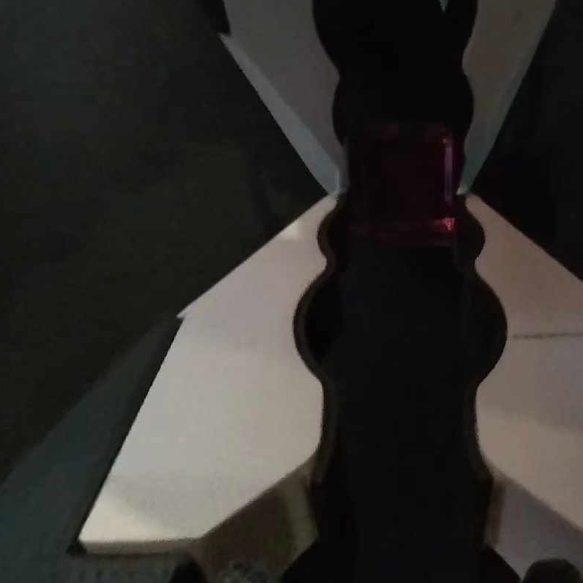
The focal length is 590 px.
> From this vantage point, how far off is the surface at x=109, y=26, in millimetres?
217 millimetres
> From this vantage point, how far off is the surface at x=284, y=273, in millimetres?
107 millimetres
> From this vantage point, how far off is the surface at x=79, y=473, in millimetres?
79 millimetres
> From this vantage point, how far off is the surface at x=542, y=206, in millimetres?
174 millimetres
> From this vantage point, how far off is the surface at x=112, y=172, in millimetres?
225 millimetres
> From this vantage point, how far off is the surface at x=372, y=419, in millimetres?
207 millimetres
